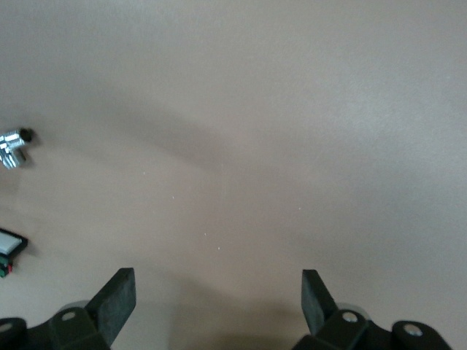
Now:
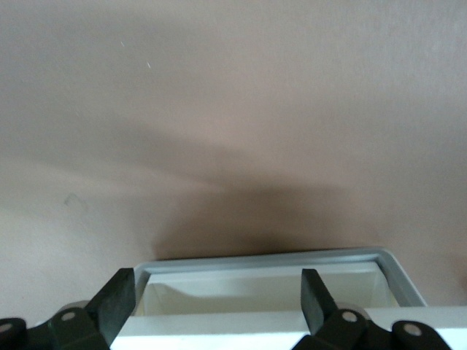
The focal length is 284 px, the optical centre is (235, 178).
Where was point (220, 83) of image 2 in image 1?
[263, 266]
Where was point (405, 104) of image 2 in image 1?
[375, 296]
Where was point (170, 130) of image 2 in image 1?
[220, 285]
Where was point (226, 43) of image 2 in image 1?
[274, 247]
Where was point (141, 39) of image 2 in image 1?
[219, 234]
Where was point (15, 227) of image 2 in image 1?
hidden
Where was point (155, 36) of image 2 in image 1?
[229, 235]
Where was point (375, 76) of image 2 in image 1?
[360, 279]
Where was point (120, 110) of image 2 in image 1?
[189, 268]
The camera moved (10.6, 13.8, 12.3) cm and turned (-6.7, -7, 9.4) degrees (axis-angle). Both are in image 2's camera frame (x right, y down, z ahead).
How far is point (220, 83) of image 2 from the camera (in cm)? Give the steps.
Same point in image 1: (263, 266)
Lens distortion: small
Without the rotation = (263, 266) rotated by (6.7, 7, -9.4) degrees = (309, 224)
Shift in y = 224 - 83 = 141 px
Pixels from centre = 224 - 178 = 46 px
Depth = (focal length × move down - pixels from centre × move ahead) / shift = (284 × 13.8 - 46 × 12.3) / 141 = (3919.2 - 565.8) / 141 = 3353.4 / 141 = 23.8 cm
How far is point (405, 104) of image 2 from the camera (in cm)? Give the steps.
Same point in image 1: (375, 296)
Lens distortion: small
Without the rotation = (375, 296) rotated by (6.7, 7, -9.4) degrees = (431, 238)
Shift in y = 238 - 104 = 134 px
Pixels from centre = 238 - 178 = 60 px
Depth = (focal length × move down - pixels from centre × move ahead) / shift = (284 × 13.8 - 60 × 12.3) / 134 = (3919.2 - 738) / 134 = 3181.2 / 134 = 23.7 cm
